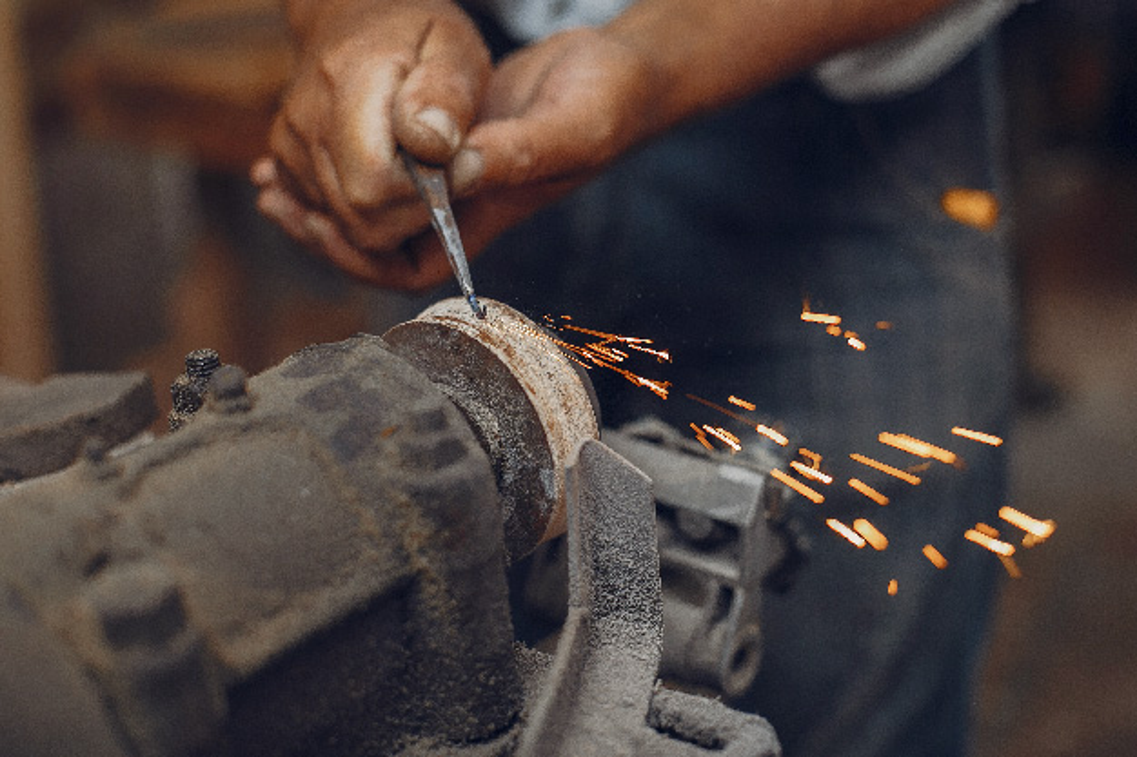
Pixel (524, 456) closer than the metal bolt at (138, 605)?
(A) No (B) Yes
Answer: (A) No
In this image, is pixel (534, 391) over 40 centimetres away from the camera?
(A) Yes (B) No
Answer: (A) Yes
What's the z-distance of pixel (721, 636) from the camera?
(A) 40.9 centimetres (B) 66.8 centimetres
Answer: (B) 66.8 centimetres
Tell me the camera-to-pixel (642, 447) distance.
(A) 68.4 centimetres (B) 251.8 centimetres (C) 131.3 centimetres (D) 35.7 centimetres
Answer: (A) 68.4 centimetres
